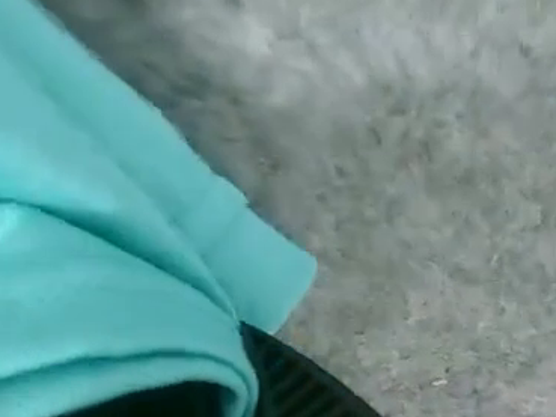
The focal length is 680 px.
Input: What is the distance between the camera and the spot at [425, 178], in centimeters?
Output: Approx. 14.5 cm.
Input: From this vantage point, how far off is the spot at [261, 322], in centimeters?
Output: Approx. 13.9 cm.
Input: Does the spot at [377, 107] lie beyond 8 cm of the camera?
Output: Yes.
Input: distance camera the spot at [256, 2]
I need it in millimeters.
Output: Approx. 132 mm.
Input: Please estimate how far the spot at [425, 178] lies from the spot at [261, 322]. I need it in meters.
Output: Approx. 0.046 m.
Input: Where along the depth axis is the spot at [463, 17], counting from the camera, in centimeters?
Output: Approx. 13.5 cm.
